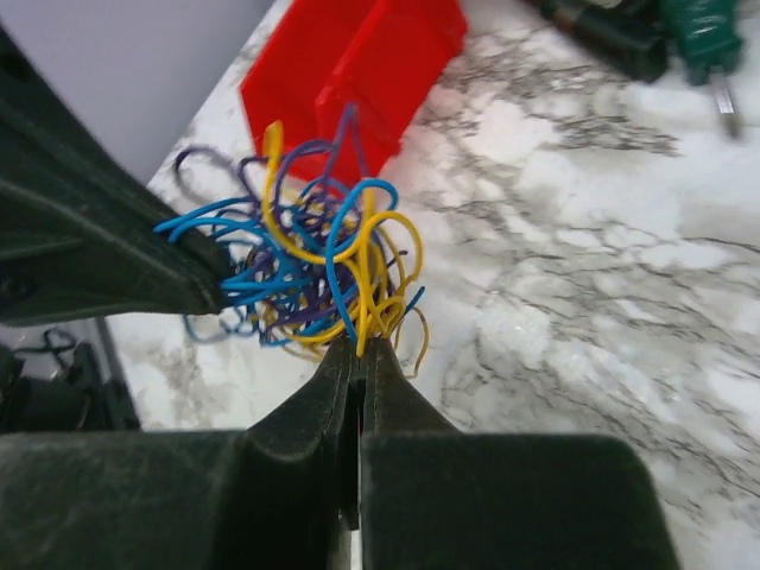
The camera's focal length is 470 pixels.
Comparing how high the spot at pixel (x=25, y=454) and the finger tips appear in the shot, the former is lower.
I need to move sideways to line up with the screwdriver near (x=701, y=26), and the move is 0.157 metres to the right.
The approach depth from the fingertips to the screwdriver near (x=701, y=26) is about 0.152 metres.
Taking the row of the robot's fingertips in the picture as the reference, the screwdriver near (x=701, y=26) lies above it.
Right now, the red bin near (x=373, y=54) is 0.236 metres from the gripper tips.
